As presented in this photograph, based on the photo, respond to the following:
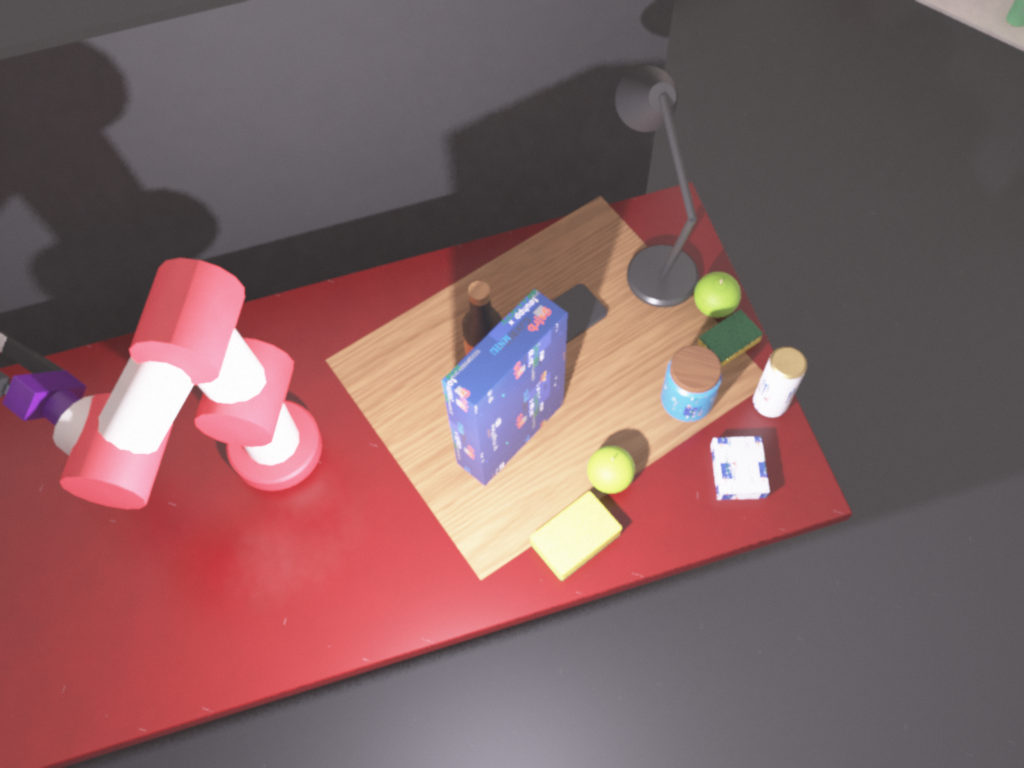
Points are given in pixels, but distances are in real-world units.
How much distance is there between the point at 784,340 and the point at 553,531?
3.518 feet

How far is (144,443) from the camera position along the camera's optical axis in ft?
4.23

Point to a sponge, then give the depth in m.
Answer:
(575, 535), 1.481 m

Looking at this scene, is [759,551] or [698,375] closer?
[698,375]

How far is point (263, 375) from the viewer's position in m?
1.38

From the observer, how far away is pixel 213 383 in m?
1.31

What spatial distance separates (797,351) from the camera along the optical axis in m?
1.49

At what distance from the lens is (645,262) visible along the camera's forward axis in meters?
1.70

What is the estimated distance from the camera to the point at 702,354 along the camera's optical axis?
152.3 centimetres

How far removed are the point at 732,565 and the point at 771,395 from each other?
27.00 inches

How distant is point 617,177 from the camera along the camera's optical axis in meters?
2.04

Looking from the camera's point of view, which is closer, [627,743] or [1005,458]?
[627,743]

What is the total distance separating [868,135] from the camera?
2.60m

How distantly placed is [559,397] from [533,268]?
264 mm

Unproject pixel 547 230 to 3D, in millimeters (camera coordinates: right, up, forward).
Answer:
(60, 259, 1759)

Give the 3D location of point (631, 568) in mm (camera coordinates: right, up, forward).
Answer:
(171, -264, 1493)

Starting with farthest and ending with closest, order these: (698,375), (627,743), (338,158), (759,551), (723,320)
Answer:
(759,551) → (627,743) → (338,158) → (723,320) → (698,375)

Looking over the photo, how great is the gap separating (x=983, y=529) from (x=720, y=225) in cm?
89.7
